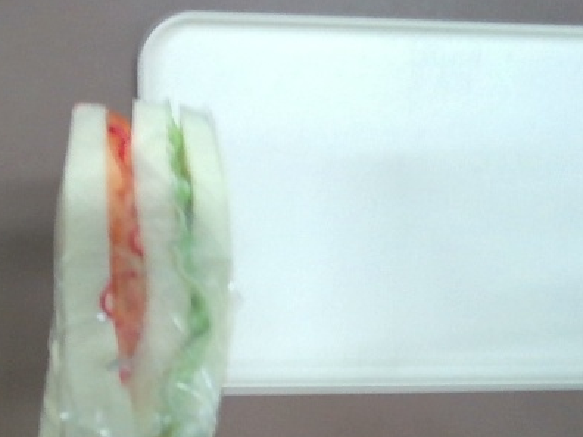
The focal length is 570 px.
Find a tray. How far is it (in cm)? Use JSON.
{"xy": [436, 197], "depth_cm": 42.0}
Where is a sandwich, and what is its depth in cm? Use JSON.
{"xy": [139, 286], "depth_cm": 12.7}
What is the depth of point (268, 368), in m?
0.45
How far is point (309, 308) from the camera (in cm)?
43.5
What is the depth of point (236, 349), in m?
0.44
